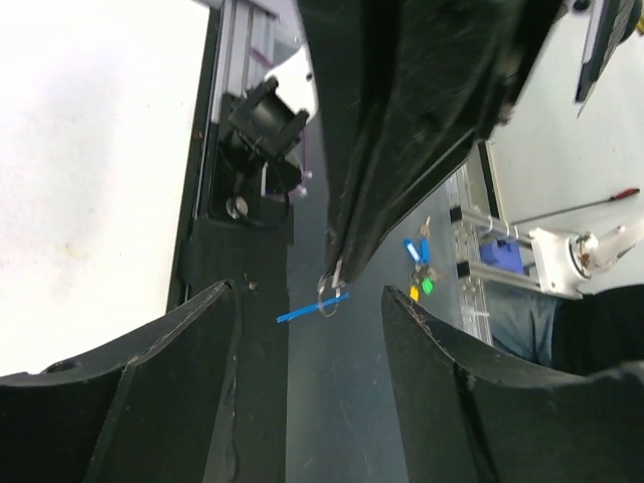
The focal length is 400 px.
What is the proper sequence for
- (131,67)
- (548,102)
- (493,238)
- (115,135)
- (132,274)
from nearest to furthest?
(132,274) < (115,135) < (131,67) < (493,238) < (548,102)

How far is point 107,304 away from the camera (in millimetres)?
411

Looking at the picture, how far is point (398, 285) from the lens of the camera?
66.6 centimetres

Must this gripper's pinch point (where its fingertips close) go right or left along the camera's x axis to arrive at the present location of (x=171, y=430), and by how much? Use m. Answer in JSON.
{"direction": "left", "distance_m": 0.029}

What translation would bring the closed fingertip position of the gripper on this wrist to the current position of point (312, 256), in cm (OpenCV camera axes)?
(-0.6, -0.2, 43.9)

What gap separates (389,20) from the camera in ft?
0.336

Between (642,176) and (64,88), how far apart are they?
2302mm

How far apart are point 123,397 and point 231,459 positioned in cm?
43.0

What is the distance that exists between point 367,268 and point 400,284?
0.247ft

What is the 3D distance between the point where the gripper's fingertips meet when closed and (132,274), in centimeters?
34.9

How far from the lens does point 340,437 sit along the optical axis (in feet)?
1.713

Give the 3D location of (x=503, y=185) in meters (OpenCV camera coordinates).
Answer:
(1.160, -0.381, 2.484)

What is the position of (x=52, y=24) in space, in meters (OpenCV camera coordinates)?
(-0.316, -0.262, 0.463)

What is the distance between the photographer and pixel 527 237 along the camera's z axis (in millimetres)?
921

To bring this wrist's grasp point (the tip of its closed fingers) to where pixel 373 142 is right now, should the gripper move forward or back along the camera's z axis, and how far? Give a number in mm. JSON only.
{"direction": "back", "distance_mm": 18}

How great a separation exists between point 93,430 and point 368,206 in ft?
0.349

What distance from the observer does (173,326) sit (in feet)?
0.325

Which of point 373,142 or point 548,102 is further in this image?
point 548,102

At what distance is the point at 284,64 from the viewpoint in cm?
43.1

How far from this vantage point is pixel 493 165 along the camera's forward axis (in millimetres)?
2563

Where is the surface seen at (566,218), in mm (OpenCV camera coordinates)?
(1328, -147, 2115)

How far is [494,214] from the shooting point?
8.154ft

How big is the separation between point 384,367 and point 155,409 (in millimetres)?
554

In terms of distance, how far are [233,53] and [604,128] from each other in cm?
215.5

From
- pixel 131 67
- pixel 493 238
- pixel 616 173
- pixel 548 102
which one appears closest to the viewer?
pixel 131 67

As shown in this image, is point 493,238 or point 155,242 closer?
point 155,242

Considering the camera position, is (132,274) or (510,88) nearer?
(510,88)
